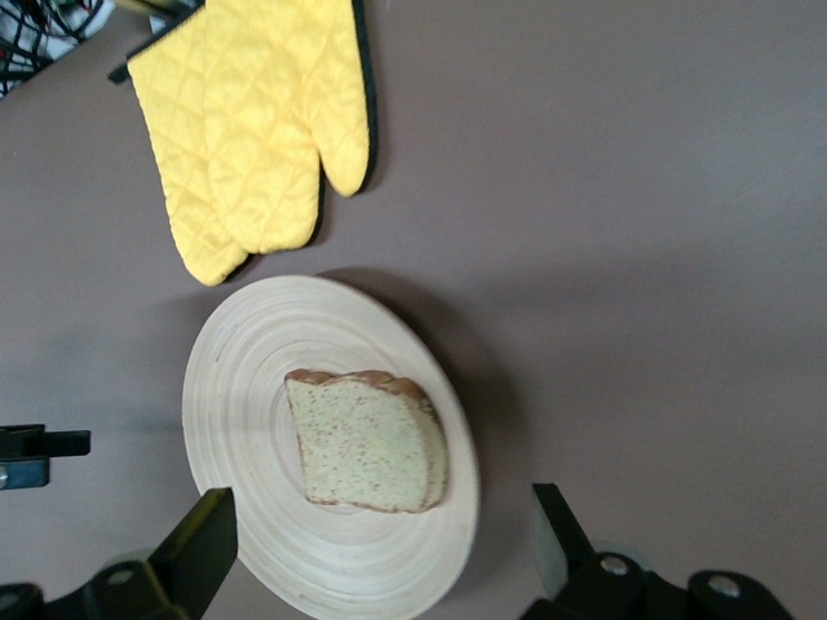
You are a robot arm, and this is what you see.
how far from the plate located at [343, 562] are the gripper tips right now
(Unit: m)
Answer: 0.334 metres away.
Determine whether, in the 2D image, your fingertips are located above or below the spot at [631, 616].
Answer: The fingertips appear above the spot at [631, 616] in the 2D image.
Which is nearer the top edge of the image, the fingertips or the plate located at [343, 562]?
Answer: The fingertips are closer to the top edge than the plate located at [343, 562].
